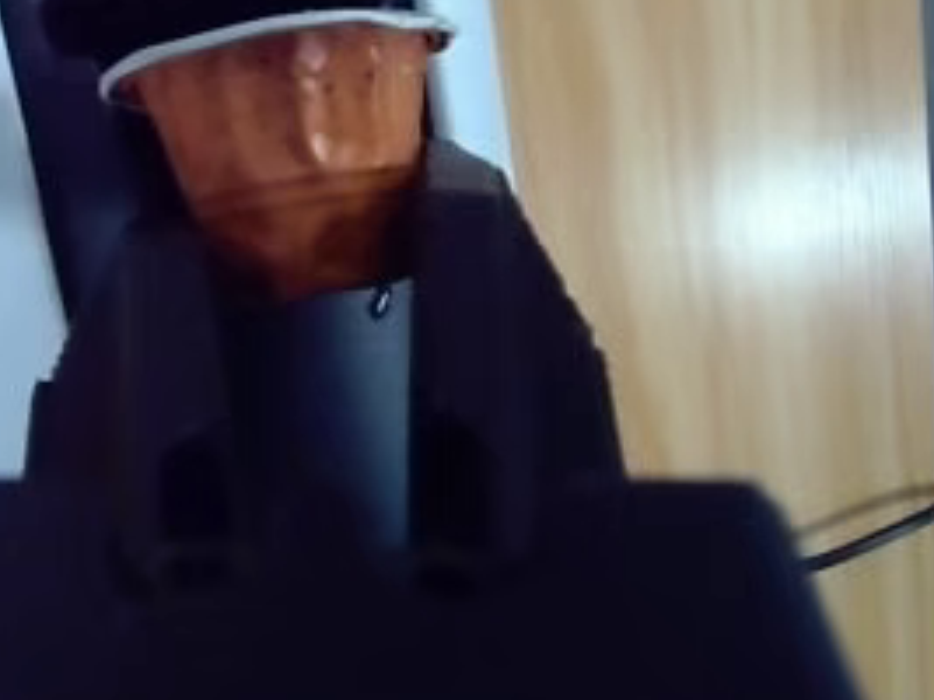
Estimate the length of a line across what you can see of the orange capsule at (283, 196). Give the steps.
Real size ~ 2.8 cm
Endpoints: (274, 20), (289, 296)
Apparent size = sqrt((289 - 274)**2 + (296 - 20)**2) = 276 px
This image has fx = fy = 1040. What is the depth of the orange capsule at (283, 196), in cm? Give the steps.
Depth = focal length * real size / apparent size = 1040 * 2.8 / 276 = 10.6 cm
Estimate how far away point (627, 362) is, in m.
0.411
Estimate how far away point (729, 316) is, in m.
0.425
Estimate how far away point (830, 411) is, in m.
0.449
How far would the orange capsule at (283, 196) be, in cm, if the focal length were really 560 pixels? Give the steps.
Depth = focal length * real size / apparent size = 560 * 2.8 / 276 = 5.7 cm
